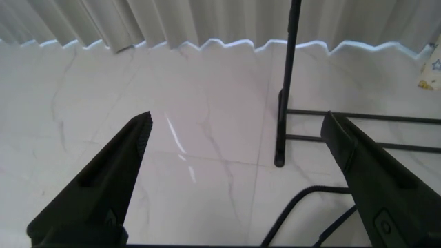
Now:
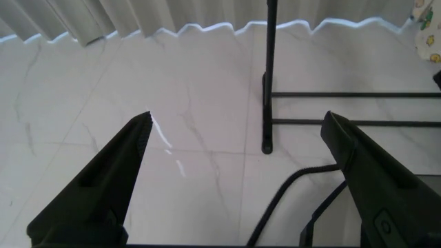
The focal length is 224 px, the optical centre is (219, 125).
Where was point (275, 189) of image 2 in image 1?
[285, 201]
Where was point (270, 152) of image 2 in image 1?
[282, 165]
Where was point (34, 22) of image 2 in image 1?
[73, 29]
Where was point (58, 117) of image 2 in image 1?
[88, 118]
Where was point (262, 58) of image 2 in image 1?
[280, 75]
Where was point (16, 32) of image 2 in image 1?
[57, 38]
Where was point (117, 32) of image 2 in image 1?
[145, 42]
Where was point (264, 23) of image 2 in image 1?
[284, 40]
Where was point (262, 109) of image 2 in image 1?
[276, 125]
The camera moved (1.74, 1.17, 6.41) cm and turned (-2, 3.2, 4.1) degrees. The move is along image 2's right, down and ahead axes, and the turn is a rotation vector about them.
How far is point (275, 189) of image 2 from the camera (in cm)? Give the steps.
Match in image 1: (285, 201)
Lens distortion: small
With the camera's turn undone = (285, 201) rotated by (2, -3.2, -4.1) degrees = (276, 187)
Parallax in y = 187 - 189 = -2 px, too small to triangulate
Depth: about 73.9 cm
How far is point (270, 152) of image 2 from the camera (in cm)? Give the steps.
Match in image 1: (282, 165)
Lens distortion: small
With the camera's turn undone = (282, 165) rotated by (2, -3.2, -4.1) degrees = (271, 152)
Parallax in x = 271 - 270 = 1 px, too small to triangulate
Depth: about 80.8 cm
